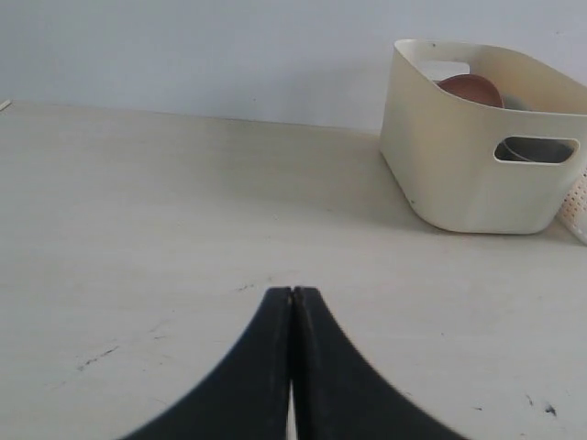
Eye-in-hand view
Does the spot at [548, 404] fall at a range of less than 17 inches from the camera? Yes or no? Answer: yes
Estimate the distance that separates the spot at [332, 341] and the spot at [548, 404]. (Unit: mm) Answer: 303
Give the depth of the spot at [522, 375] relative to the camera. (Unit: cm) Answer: 33.2
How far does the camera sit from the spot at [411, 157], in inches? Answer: 19.6
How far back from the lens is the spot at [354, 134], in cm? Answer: 66.8
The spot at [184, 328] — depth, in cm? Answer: 33.9
